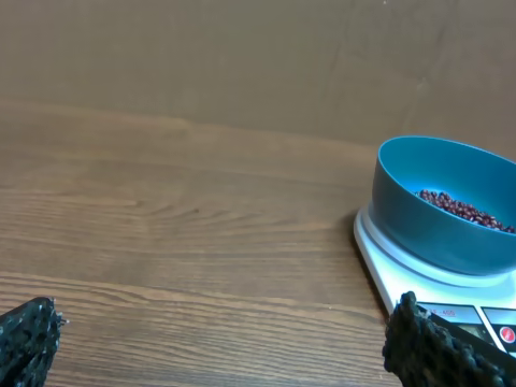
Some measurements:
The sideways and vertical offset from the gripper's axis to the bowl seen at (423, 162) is 22 centimetres to the right and 7 centimetres down.
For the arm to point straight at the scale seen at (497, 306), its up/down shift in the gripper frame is 15 centimetres down.
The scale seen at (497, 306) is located 32 centimetres from the end effector's fingertips.
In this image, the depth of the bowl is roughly 40 centimetres.
